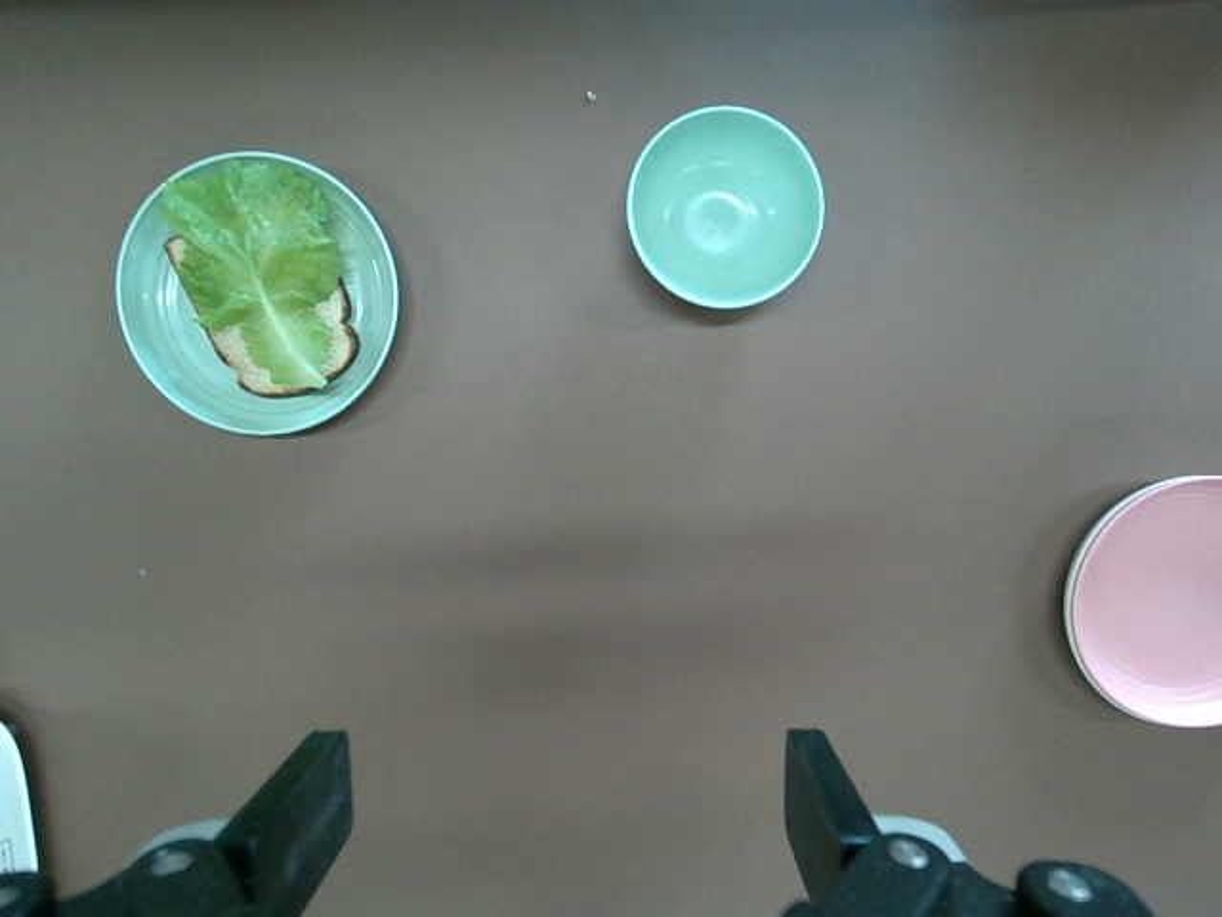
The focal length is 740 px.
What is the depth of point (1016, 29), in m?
0.550
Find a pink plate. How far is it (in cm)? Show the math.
Pixel: (1154, 604)
Opposite edges: (1141, 488), (1141, 719)
Span in the image = 719 - 488 = 231 px
Real span: about 18.3 cm
Depth = focal length * real span / span in the image = 740 * 18.3 / 231 = 58.6 cm
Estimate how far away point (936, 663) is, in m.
0.588
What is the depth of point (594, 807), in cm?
59.1
